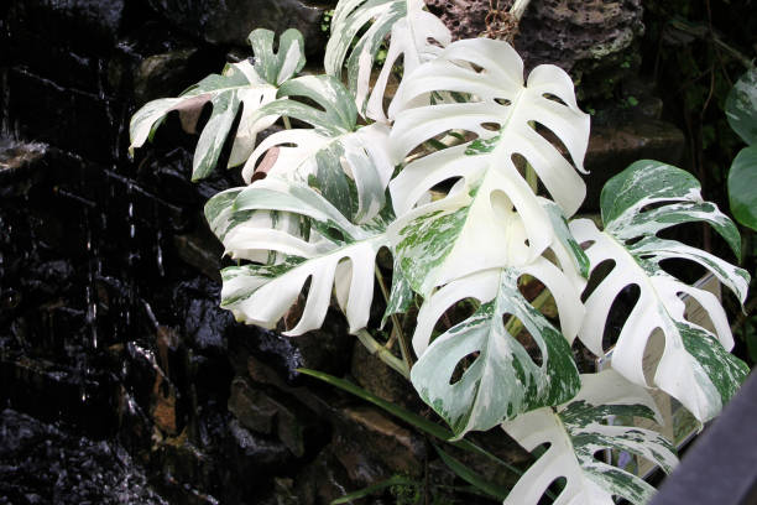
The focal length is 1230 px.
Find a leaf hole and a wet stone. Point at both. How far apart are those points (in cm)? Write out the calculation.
Leaf hole: pixel (620, 313), depth ≈ 211.6 cm
Wet stone: pixel (377, 443), depth ≈ 223.6 cm
Gap in the image plane ≈ 48.4 cm
Depth gap = 223.6 - 211.6 = 12.0 cm
Total distance = √(gap in the image plane² + depth gap²) = √(48.4² + 12.0²) = 49.9 cm
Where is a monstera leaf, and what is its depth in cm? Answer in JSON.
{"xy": [659, 290], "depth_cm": 161.8}
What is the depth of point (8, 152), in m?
2.889
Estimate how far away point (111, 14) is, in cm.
262.5
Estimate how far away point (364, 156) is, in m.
1.795
